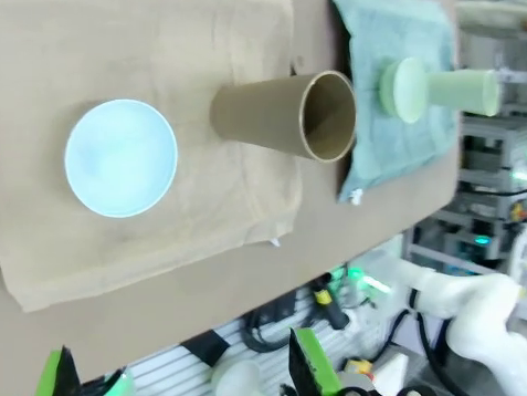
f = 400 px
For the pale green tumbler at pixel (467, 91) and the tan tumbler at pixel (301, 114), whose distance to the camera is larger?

The pale green tumbler.

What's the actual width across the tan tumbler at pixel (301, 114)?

7.1 cm.

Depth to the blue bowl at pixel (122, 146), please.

38.5 cm.

